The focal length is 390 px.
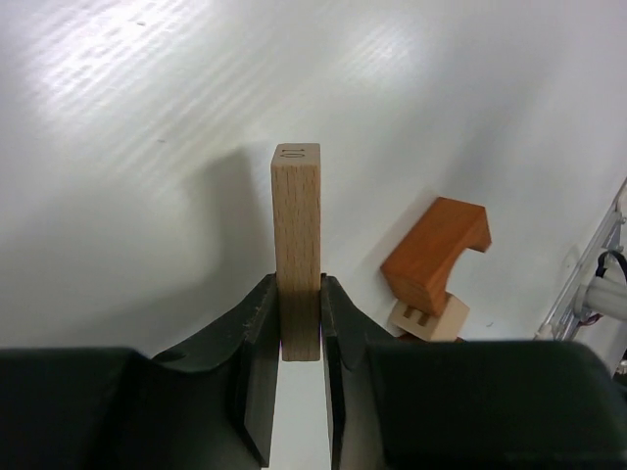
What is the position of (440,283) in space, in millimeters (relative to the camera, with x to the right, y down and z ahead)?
(63, 25, 198)

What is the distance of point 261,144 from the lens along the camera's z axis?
14.0 centimetres

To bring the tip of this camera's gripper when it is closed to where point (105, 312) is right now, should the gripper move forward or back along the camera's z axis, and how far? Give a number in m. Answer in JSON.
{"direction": "back", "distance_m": 0.029}

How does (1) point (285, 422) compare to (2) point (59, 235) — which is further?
(1) point (285, 422)

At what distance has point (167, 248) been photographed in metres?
0.127

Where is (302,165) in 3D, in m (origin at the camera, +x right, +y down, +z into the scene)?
(-0.004, -0.019, 0.107)

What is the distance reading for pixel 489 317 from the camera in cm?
32.8

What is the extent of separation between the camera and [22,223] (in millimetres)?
100

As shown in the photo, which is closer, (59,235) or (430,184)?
(59,235)

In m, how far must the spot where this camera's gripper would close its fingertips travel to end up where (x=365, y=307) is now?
0.072

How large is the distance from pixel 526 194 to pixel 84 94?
1.022ft

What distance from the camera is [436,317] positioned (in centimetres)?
21.0

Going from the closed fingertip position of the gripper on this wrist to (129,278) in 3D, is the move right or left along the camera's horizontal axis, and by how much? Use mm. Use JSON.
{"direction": "left", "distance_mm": 53}

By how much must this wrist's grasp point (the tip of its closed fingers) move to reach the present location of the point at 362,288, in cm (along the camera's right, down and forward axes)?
(3.1, 0.9, 5.3)

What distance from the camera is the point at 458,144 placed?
225 mm

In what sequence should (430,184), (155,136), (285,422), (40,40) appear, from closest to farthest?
1. (40,40)
2. (155,136)
3. (285,422)
4. (430,184)

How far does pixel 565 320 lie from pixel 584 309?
0.033 m

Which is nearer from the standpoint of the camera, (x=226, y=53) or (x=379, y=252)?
(x=226, y=53)

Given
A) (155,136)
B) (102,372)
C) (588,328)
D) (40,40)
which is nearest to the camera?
(102,372)

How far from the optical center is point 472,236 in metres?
0.207

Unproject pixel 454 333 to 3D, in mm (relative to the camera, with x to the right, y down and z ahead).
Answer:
(80, 57, 223)

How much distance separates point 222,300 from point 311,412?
0.094 meters

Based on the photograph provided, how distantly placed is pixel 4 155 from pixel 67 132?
1.5 centimetres

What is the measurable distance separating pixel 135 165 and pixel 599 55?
39.3 centimetres

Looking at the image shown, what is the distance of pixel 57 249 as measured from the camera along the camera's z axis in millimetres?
107

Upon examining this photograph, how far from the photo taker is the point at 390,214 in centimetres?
20.1

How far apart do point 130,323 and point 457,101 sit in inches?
7.64
